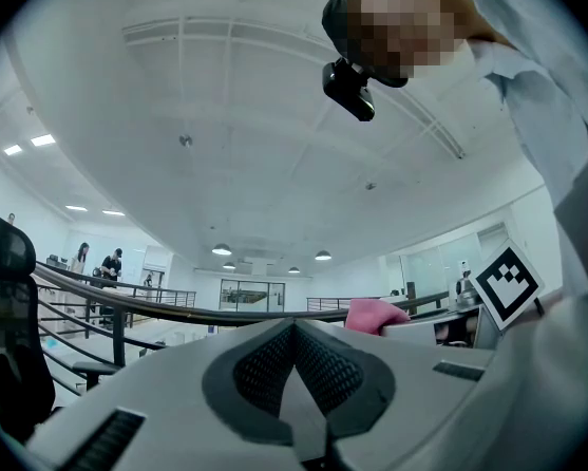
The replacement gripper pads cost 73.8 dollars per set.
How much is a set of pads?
73.8 dollars
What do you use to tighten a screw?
A screwdriver
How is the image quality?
It's a wide, distorted fisheye view with dark corners and a slightly soft, cool-toned look.
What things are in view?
Gripper, table, pink cloth, black-and-white marker, office chair, railings, people, ceiling lights
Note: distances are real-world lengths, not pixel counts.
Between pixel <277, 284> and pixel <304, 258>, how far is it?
1.87 m.
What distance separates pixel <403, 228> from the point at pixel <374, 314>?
4.42 m.
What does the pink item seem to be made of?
Soft fabric
